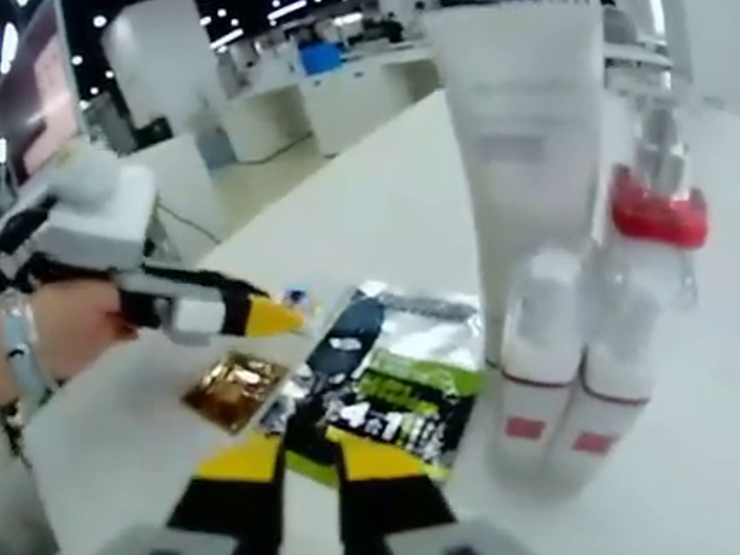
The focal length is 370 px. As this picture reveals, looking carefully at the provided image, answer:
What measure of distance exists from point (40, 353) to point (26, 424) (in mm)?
208

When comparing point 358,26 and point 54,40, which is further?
point 358,26

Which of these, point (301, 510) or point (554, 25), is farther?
point (301, 510)

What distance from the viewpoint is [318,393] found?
220mm

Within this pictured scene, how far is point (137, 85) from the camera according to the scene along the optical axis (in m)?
3.13

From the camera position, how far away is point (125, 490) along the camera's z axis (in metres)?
0.17

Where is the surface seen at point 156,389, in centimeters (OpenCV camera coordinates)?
(-17.2, 9.4, 25.0)

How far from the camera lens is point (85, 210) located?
15.6 centimetres

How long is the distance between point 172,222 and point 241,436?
77.78 inches

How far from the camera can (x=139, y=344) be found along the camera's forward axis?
304 mm

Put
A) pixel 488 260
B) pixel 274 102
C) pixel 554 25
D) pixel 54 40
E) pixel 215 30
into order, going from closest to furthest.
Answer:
pixel 554 25
pixel 488 260
pixel 54 40
pixel 274 102
pixel 215 30

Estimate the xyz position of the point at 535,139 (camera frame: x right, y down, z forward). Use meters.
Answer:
(0.054, -0.043, 0.101)

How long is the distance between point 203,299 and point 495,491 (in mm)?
197

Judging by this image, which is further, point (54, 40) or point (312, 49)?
point (312, 49)

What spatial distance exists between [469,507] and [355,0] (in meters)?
5.39

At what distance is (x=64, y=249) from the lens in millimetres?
153

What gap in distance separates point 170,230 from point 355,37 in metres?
3.73

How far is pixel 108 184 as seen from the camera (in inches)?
6.33

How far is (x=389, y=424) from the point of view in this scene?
0.631ft

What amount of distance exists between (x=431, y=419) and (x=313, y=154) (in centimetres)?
330.3

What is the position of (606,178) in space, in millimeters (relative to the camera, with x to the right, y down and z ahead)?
(75, -30, 93)

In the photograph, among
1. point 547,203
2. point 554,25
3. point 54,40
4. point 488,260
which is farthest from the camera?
point 54,40

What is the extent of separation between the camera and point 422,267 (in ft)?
1.00
